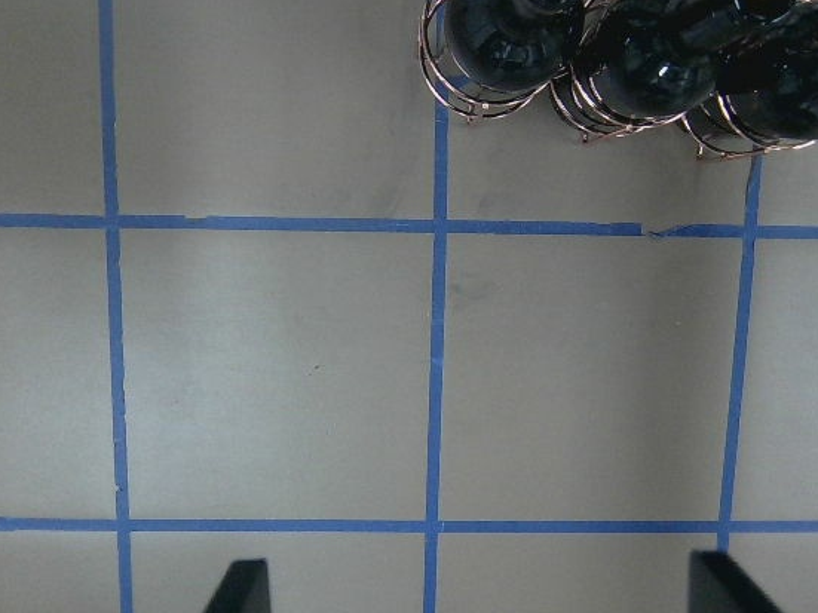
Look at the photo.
### How far forward must the end effector still travel before its fingertips draw even with the bottle at pixel (514,20)?
[a] 36.7 cm
[b] 8.6 cm
[c] 17.8 cm
c

### How far is the bottle at pixel (514,20) displaced sideways from the gripper fingers?
[a] 3.0 cm to the right
[b] 3.0 cm to the left
a

### Looking at the wrist camera feed, what's the up/down separation between the bottle at pixel (514,20) and the gripper's pointing line?
[a] 18.2 cm up
[b] 18.2 cm down
a

